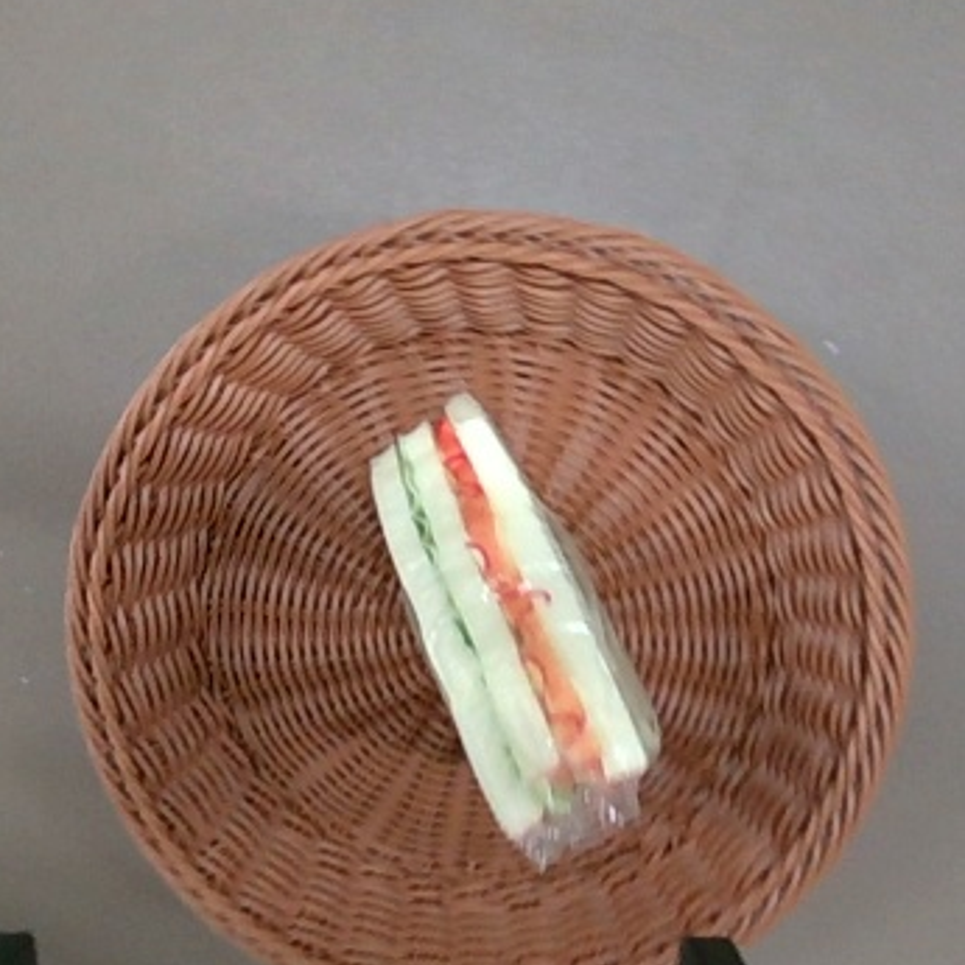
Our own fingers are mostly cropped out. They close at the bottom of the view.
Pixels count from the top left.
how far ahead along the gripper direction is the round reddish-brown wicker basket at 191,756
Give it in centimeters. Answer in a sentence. The gripper's remaining advance to be level with the round reddish-brown wicker basket at 191,756 is 25.2 cm.
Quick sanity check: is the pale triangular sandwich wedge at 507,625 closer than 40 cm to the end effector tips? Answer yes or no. yes
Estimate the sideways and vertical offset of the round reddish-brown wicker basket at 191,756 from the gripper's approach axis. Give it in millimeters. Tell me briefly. You'd move 85 mm to the left and 49 mm down.
